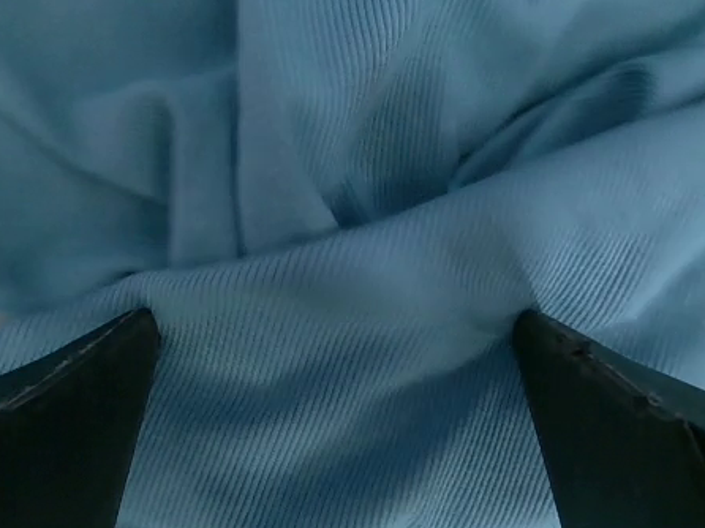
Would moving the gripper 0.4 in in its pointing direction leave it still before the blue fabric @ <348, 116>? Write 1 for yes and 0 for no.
1
